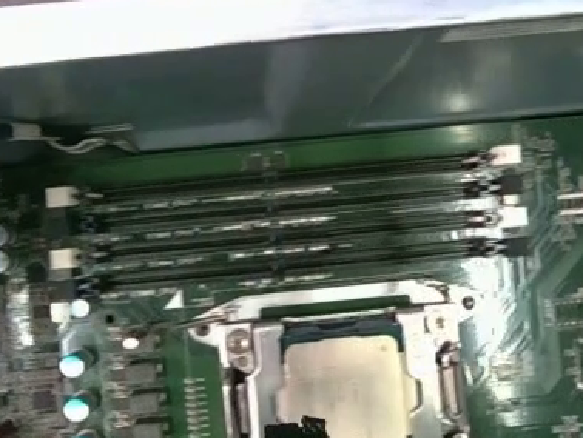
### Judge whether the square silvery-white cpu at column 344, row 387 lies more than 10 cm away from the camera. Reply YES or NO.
YES

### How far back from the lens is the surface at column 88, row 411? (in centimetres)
Its depth is about 20.4 cm.

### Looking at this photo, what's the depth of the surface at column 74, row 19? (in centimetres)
Its depth is about 6.6 cm.

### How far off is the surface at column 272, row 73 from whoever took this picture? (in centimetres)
The surface at column 272, row 73 sits about 13.2 cm away.

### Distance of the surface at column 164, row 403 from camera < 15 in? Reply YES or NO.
YES

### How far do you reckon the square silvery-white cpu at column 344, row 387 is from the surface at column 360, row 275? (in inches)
That's roughly 1.5 in.

